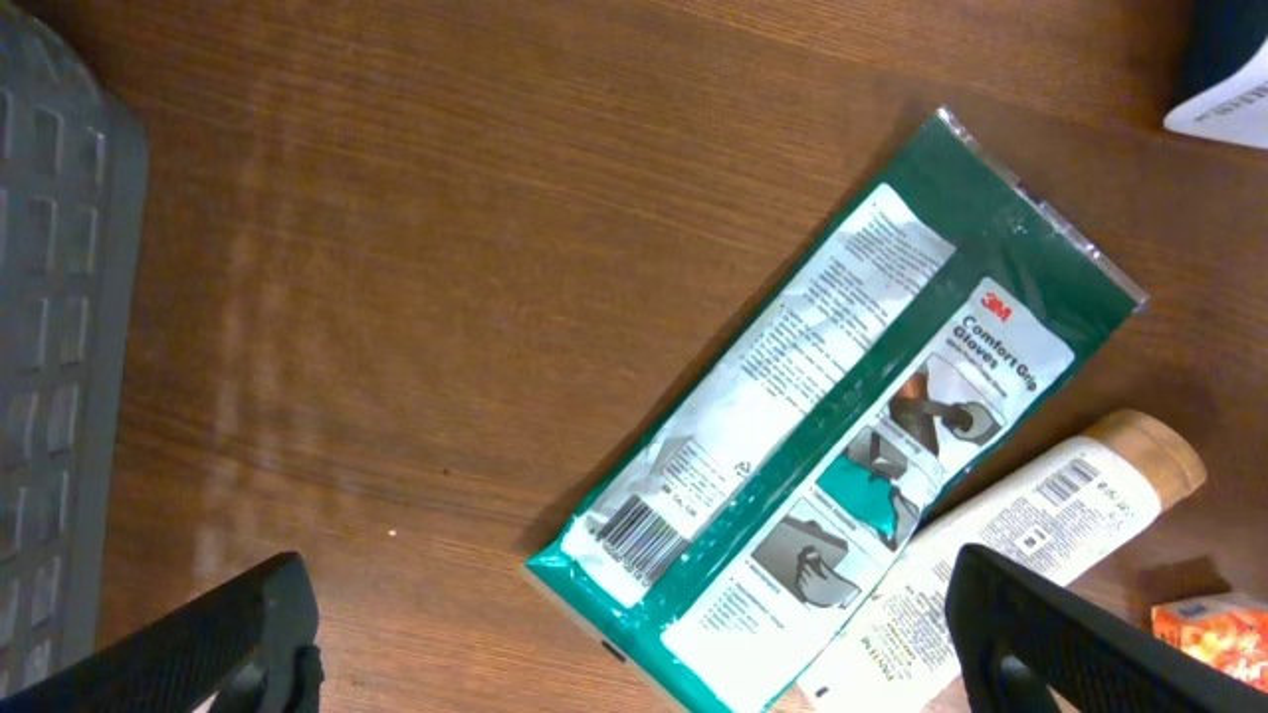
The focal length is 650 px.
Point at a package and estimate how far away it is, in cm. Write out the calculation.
Location: (948, 304)
Opposite edges: (623, 657), (1040, 204)
Size in the image = sqrt((1040 - 623)^2 + (657 - 204)^2) = 616 px
True size ≈ 31.0 cm
Depth = focal length * true size / size in the image = 650 * 31.0 / 616 = 32.7 cm
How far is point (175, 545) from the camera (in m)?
0.321
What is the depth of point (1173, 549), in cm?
34.5
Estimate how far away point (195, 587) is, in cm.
32.2
